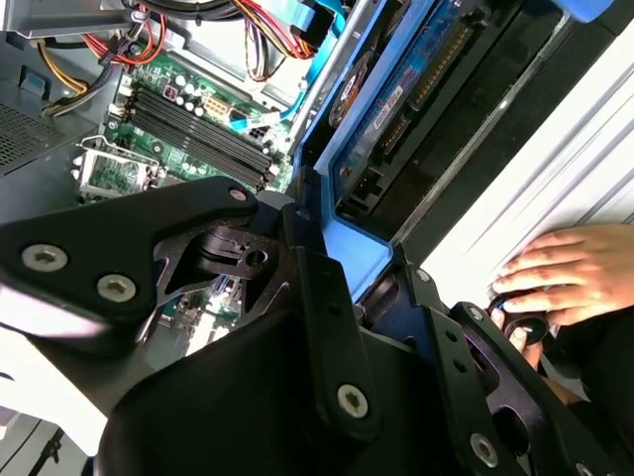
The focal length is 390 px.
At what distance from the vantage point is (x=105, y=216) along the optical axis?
79mm

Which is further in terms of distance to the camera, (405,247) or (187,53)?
(187,53)

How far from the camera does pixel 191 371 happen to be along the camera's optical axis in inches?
2.51

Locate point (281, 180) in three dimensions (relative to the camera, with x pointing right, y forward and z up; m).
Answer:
(-0.033, 0.378, 0.053)

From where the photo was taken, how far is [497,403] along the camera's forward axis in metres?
0.103

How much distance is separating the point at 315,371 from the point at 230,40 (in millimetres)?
331

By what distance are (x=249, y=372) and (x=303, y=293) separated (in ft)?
0.070

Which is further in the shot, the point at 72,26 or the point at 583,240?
the point at 583,240

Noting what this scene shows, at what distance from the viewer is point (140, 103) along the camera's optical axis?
0.343 m

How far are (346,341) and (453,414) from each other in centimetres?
2.4

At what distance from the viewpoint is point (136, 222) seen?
0.268 feet

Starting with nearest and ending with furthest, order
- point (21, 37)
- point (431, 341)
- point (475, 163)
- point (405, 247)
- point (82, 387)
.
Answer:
point (82, 387) < point (431, 341) < point (475, 163) < point (405, 247) < point (21, 37)

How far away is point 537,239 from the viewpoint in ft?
1.347

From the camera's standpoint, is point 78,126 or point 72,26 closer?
point 72,26

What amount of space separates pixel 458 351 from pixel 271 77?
0.306 meters

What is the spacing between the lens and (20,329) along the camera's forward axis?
0.062 meters

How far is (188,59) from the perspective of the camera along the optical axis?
335 mm

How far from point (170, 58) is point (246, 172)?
115 millimetres

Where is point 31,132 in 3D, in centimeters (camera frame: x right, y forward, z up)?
(-23.1, 31.4, 8.4)

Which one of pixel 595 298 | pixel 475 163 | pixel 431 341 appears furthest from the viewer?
pixel 595 298

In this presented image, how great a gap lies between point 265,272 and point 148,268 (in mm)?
44

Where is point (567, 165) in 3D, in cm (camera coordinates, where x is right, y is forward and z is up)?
(24.3, 37.6, 6.9)

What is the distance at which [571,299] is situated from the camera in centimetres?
38.5
